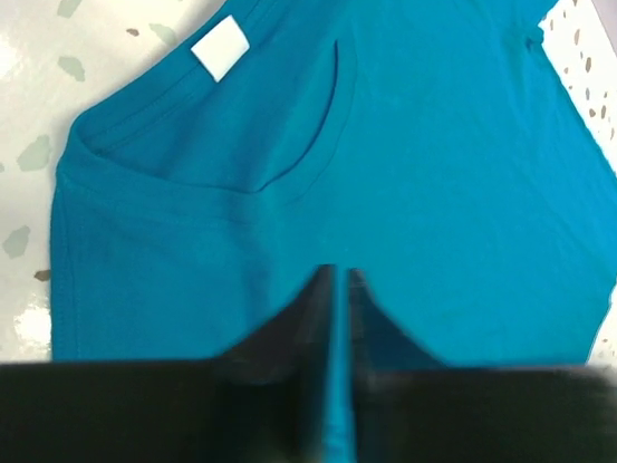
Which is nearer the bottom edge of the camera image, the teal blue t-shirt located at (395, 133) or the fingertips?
the fingertips

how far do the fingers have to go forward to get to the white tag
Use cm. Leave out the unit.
12.7

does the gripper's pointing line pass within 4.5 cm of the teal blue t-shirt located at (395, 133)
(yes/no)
no

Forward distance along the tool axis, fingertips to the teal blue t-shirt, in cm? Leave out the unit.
16.3

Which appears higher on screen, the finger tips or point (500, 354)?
the finger tips

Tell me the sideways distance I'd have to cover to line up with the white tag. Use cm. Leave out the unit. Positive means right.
-6.6

